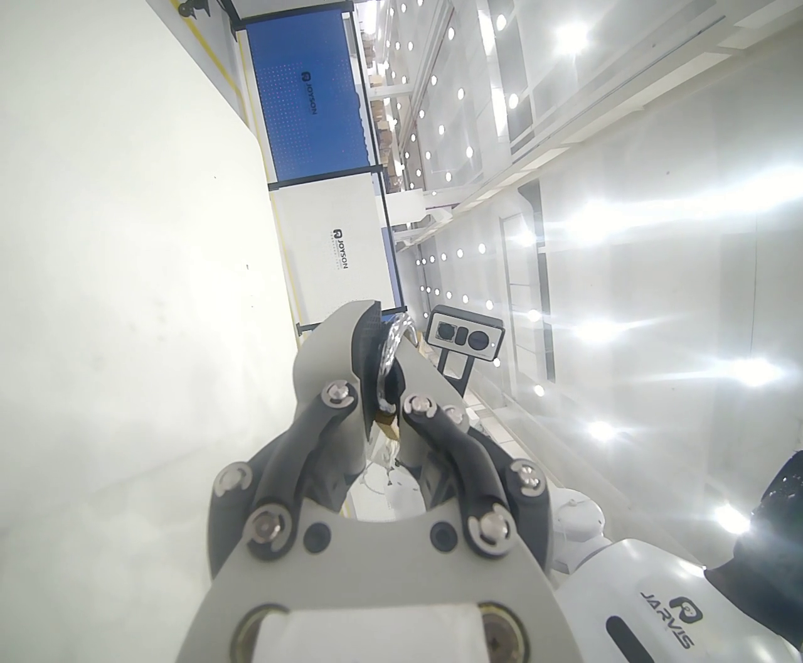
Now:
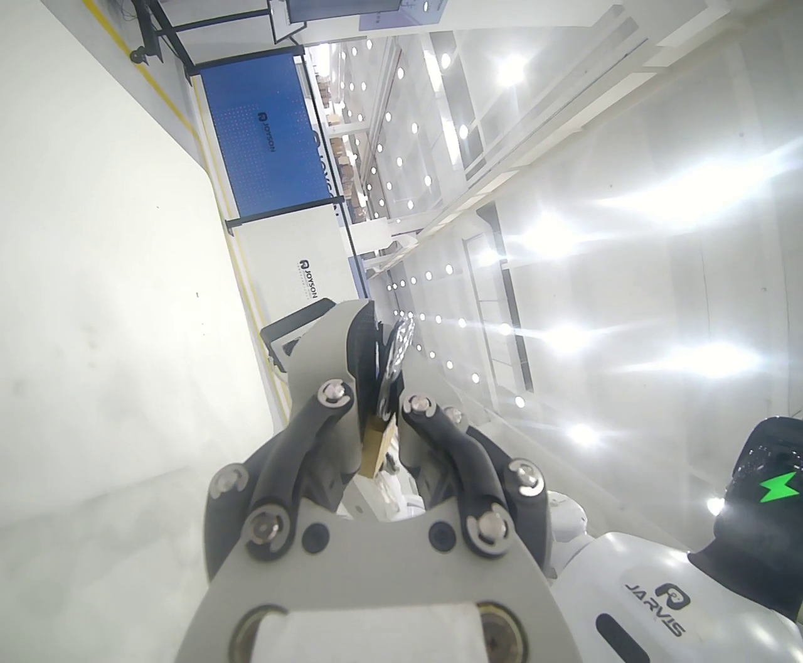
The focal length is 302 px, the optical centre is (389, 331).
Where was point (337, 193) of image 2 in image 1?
[376, 162]
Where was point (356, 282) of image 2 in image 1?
[387, 254]
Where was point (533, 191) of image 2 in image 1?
[583, 171]
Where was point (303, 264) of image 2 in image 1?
[337, 233]
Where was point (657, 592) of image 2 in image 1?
[671, 604]
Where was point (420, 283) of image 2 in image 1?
[450, 260]
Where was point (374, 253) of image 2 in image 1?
[406, 226]
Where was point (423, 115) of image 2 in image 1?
[471, 80]
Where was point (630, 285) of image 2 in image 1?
[675, 283]
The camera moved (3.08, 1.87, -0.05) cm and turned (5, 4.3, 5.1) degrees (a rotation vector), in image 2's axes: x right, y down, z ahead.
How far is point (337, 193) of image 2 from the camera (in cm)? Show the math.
In image 1: (376, 162)
Lens distortion: small
Corrected for the turn = (376, 162) rotated by (-5, -4.3, -5.1) degrees = (341, 197)
Parallax in x = 341 - 337 = 4 px, too small to triangulate
Depth by eye ≈ 300.4 cm
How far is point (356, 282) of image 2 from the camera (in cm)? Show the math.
In image 1: (387, 254)
Lens distortion: small
Corrected for the turn = (387, 254) rotated by (-5, -4.3, -5.1) degrees = (359, 283)
Parallax in x = 359 - 356 = 3 px, too small to triangulate
Depth by eye ≈ 314.8 cm
